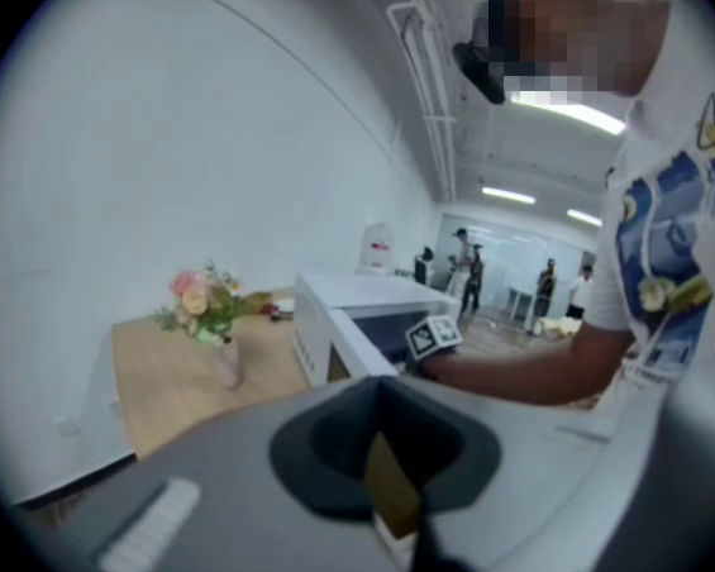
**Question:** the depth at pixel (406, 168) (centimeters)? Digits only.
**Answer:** 231.9

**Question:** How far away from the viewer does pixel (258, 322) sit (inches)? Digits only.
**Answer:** 28.5

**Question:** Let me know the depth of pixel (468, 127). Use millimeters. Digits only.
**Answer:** 2336

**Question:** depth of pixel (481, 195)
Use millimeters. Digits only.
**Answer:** 3675

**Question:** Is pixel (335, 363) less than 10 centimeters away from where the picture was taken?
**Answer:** no

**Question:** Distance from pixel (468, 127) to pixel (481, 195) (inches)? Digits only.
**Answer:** 70.5

